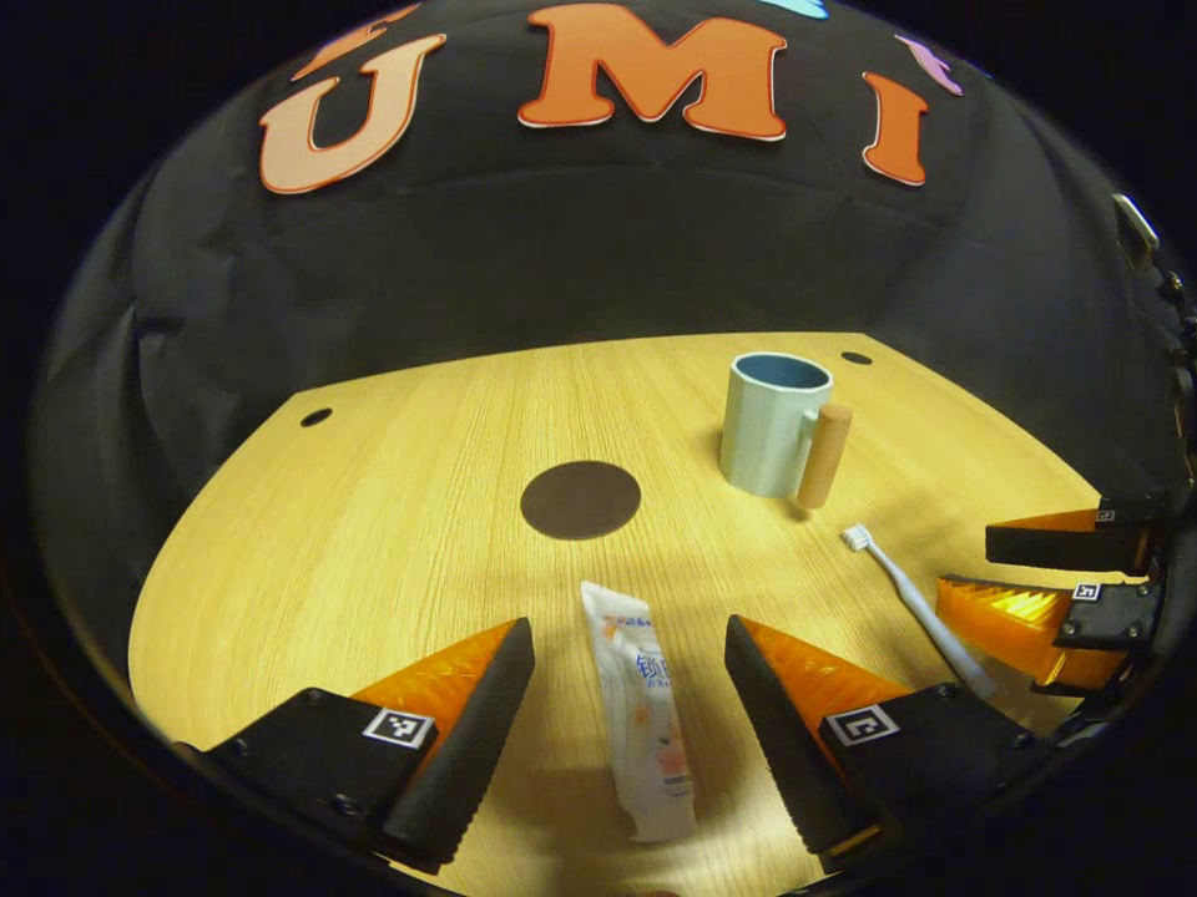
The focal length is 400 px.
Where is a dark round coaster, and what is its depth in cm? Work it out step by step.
Pixel: (584, 493)
Opposite edges: (521, 500), (640, 500)
Span in pixels = 640 - 521 = 119 px
Real span ≈ 9.0 cm
Depth = focal length * real span / span in pixels = 400 * 9.0 / 119 = 30.3 cm
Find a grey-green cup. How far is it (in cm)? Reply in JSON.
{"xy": [778, 390], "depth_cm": 22.7}
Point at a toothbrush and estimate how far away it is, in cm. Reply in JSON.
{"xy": [855, 533], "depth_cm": 23.7}
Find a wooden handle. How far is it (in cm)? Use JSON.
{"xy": [833, 425], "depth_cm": 19.8}
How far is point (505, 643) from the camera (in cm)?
12.0
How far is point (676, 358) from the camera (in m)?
0.51
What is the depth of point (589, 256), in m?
0.46
